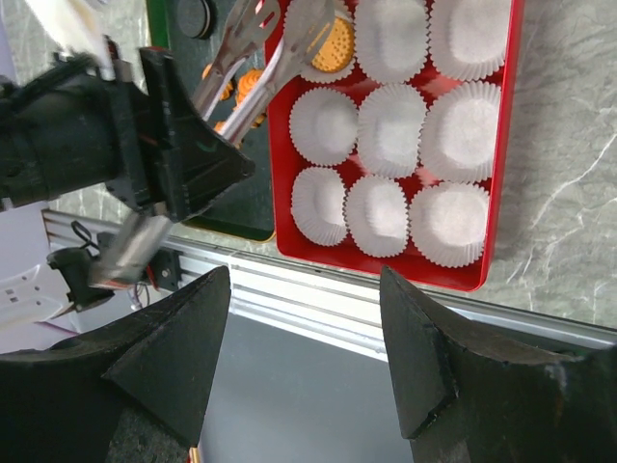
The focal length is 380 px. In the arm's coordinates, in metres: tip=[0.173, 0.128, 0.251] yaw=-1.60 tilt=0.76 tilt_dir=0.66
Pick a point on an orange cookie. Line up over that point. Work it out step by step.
Orange cookie: pixel (335, 55)
Where the gripper would land: (441, 183)
Offset right in the picture ≈ -0.111 m
Offset up in the picture ≈ 0.108 m
Picture right, in the arm's axes = (cos(yaw), sin(yaw)) = (cos(-1.60), sin(-1.60)) = (-0.029, -1.000)
Picture up, in the arm's axes = (-sin(yaw), cos(yaw)) = (1.000, -0.029)
Move = offset right · picture right + offset up · picture up = -0.111 · (-0.029, -1.000) + 0.108 · (1.000, -0.029) = (0.111, 0.108) m
Goal = tip + move = (0.173, 0.128) + (0.111, 0.108) = (0.284, 0.236) m
Distance to move = √(0.111² + 0.108²) = 0.155 m
Already lined up (within 0.02 m)? 0.155 ≥ 0.02, so no
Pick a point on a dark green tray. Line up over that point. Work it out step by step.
Dark green tray: pixel (243, 214)
Where the gripper would land: (441, 183)
Offset right in the picture ≈ -0.245 m
Offset up in the picture ≈ -0.068 m
Picture right, in the arm's axes = (cos(yaw), sin(yaw)) = (cos(-1.60), sin(-1.60)) = (-0.029, -1.000)
Picture up, in the arm's axes = (-sin(yaw), cos(yaw)) = (1.000, -0.029)
Move = offset right · picture right + offset up · picture up = -0.245 · (-0.029, -1.000) + (-0.068) · (1.000, -0.029) = (-0.061, 0.247) m
Goal = tip + move = (0.173, 0.128) + (-0.061, 0.247) = (0.112, 0.375) m
Distance to move = √((-0.061)² + 0.247²) = 0.254 m
Already lined up (within 0.02 m)? 0.254 ≥ 0.02, so no
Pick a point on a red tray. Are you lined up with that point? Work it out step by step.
Red tray: pixel (410, 264)
Where the gripper would land: (441, 183)
Offset right in the picture ≈ -0.022 m
Offset up in the picture ≈ -0.079 m
Picture right, in the arm's axes = (cos(yaw), sin(yaw)) = (cos(-1.60), sin(-1.60)) = (-0.029, -1.000)
Picture up, in the arm's axes = (-sin(yaw), cos(yaw)) = (1.000, -0.029)
Move = offset right · picture right + offset up · picture up = -0.022 · (-0.029, -1.000) + (-0.079) · (1.000, -0.029) = (-0.078, 0.024) m
Goal = tip + move = (0.173, 0.128) + (-0.078, 0.024) = (0.095, 0.152) m
Distance to move = √((-0.078)² + 0.024²) = 0.082 m
Lined up (within 0.02 m)? 0.082 ≥ 0.02, so no
